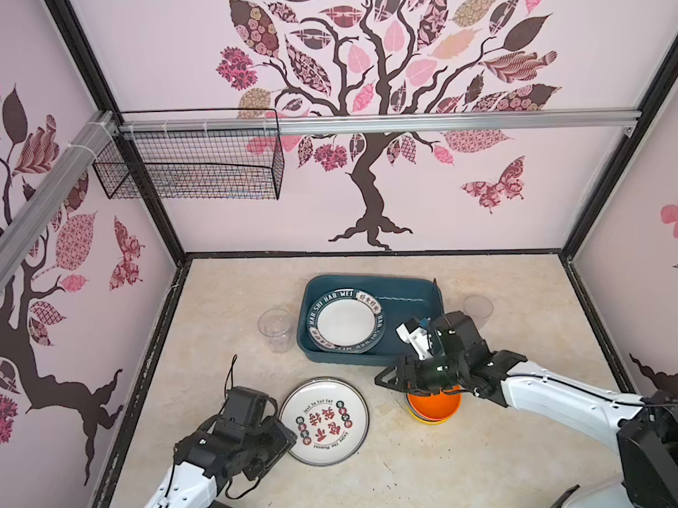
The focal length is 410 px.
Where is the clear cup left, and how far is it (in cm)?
(276, 323), 104.7 cm
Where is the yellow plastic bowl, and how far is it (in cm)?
(425, 421), 84.9 cm
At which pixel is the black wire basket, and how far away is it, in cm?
(129, 167), 99.6 cm
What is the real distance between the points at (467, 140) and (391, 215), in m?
0.297
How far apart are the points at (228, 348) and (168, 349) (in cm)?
15.1
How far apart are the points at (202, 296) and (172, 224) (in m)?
0.226
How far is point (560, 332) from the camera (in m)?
1.056
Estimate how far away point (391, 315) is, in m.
1.065
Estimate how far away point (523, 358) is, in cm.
63.7
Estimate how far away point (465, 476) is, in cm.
83.9
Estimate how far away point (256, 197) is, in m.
0.892
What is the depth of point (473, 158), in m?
1.057
